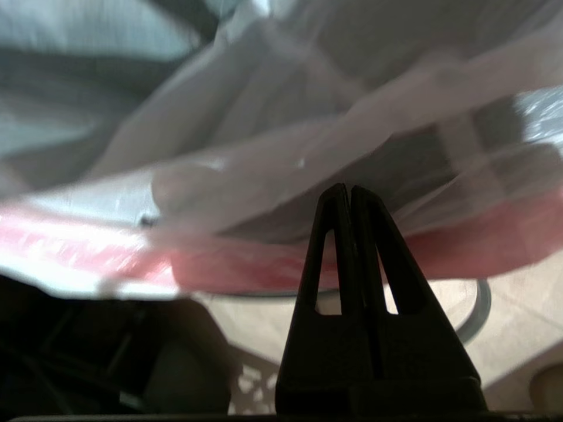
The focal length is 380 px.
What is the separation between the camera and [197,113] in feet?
0.542

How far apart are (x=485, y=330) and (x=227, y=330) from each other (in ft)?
1.275

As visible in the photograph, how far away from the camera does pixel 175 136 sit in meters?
0.168

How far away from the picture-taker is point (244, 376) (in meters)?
0.655

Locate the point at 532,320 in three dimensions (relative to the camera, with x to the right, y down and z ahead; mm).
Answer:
(354, 156, 500)

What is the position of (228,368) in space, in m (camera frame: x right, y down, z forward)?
(-0.088, 0.267, 0.650)

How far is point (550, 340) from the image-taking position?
515 millimetres

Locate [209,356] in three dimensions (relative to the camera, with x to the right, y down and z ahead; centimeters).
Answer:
(-11.7, 24.0, 63.9)

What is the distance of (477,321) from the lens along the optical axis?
1.688 ft

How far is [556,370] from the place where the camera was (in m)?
0.541

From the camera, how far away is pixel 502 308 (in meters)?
0.496

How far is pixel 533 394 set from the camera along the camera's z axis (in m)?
0.576

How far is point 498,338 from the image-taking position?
52.8 centimetres
